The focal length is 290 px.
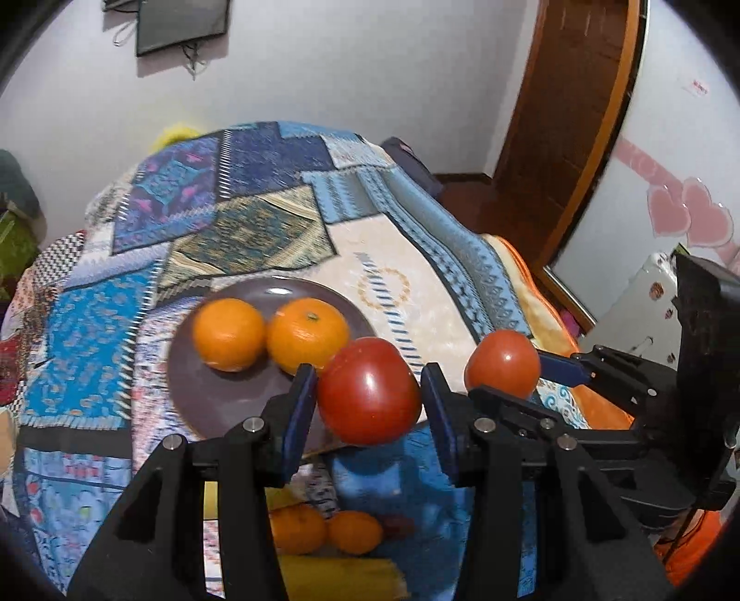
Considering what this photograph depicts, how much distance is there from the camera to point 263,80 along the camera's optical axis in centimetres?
93.1

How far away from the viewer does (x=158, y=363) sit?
21.0 cm

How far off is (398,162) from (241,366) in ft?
4.956

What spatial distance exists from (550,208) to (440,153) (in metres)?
0.848

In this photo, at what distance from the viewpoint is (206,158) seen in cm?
42.7

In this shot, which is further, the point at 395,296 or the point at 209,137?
the point at 209,137

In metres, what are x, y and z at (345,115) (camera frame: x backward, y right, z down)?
(-1.270, -0.133, -0.961)

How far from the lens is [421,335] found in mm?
277

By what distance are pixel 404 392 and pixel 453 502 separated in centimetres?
14.4

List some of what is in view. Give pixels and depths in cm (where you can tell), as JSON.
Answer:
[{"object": "purple plate", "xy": [218, 397], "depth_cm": 20.4}, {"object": "door", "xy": [569, 116], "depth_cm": 120.0}, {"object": "white appliance", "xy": [642, 301]}, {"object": "dark red tomato", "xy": [368, 391], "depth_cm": 10.4}, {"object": "yellow fruit", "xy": [342, 578]}, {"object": "patterned blanket", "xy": [416, 285], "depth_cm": 30.5}]

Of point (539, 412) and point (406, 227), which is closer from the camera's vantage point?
point (539, 412)

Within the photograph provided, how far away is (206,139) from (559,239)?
1377 mm

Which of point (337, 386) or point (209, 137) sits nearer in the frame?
point (337, 386)

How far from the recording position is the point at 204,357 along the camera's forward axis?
19.9cm

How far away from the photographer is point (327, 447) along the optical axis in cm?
18.1

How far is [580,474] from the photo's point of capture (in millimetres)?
50

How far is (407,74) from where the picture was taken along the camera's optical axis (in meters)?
1.201

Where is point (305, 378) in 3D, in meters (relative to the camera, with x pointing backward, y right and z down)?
(-0.105, -0.026, 0.031)
